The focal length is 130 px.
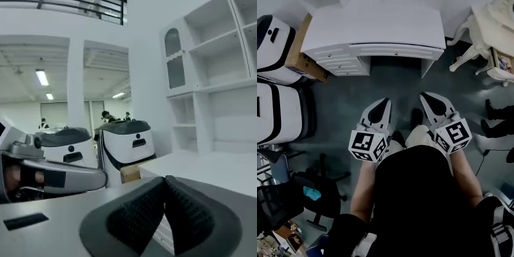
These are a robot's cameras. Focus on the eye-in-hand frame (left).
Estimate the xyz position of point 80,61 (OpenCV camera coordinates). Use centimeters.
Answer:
(-78.9, -101.2, 195.4)

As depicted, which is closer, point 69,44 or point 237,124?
point 237,124

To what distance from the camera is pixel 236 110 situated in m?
0.822

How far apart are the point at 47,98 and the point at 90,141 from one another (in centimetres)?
449.6

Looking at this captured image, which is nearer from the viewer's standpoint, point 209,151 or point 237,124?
point 237,124

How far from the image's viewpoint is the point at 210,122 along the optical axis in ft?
3.286

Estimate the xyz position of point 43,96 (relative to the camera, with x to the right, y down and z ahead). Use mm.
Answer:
(-3161, -1076, 4689)

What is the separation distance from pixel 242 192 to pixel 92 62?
3.651 metres

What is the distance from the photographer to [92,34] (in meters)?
1.984

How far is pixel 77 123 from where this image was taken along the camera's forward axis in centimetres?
194.7

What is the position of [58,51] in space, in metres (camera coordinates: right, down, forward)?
(-1.589, -1.574, 2.582)

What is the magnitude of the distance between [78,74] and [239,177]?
2225 mm

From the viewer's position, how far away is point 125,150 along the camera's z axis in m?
1.416

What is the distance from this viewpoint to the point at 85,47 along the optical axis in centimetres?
220.6

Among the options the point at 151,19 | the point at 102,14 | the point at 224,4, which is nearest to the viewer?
the point at 224,4

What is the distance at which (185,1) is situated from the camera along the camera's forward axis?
1029mm

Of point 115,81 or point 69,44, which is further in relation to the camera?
point 115,81

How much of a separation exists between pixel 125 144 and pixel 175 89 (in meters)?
0.756

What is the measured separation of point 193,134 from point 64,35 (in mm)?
2310

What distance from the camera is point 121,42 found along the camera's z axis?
7.403 feet

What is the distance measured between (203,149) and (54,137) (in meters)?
1.202

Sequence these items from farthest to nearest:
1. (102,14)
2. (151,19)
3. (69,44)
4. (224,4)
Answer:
(102,14)
(69,44)
(151,19)
(224,4)

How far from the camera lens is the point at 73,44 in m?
1.874
